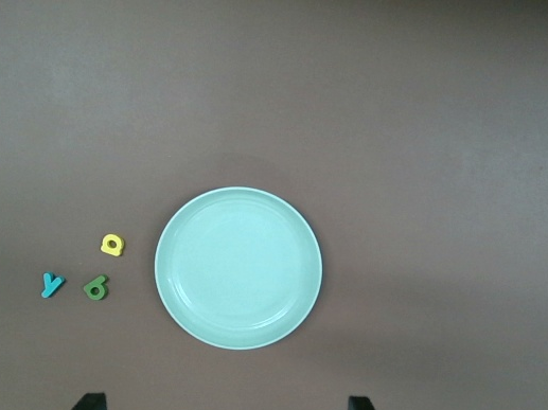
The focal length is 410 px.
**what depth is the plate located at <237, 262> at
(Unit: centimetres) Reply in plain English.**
The plate located at <237, 262> appears at a camera distance of 50 cm.

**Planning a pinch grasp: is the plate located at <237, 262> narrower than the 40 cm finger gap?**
yes

